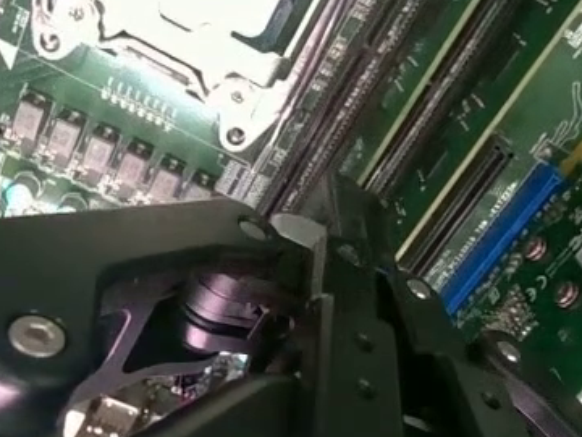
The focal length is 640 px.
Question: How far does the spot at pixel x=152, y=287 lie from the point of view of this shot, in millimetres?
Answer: 99 millimetres or so.

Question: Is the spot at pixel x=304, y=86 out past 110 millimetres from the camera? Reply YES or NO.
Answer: YES.

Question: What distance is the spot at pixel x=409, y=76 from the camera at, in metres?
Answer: That's 0.176 metres.

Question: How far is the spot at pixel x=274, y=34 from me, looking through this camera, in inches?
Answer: 6.7 inches.

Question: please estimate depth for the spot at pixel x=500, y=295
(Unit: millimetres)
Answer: Roughly 185 millimetres from the viewpoint.

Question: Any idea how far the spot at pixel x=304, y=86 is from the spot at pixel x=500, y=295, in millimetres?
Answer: Around 82 millimetres.

